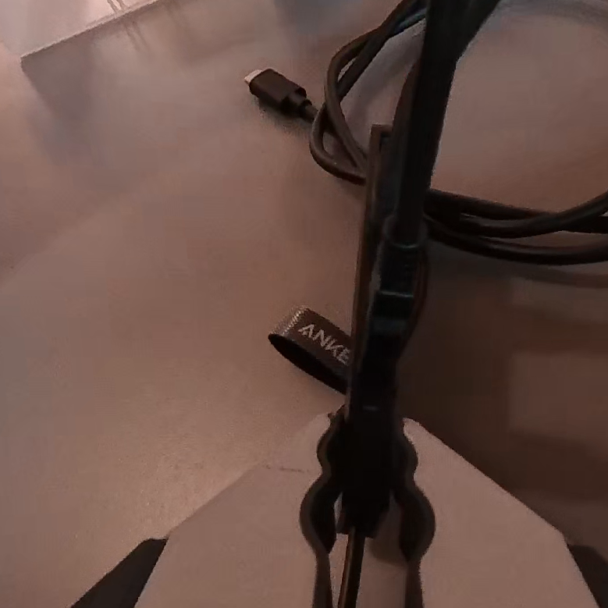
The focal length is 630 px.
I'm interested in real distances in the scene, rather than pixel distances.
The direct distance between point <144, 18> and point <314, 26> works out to 9.7 cm.
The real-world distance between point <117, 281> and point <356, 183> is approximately 9.7 cm.
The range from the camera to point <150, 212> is 27.2 cm.
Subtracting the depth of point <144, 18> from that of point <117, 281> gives -9.5 cm.
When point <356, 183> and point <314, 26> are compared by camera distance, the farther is point <314, 26>.
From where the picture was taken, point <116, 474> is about 20.4 cm away.
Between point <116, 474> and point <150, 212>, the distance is 11.0 cm.
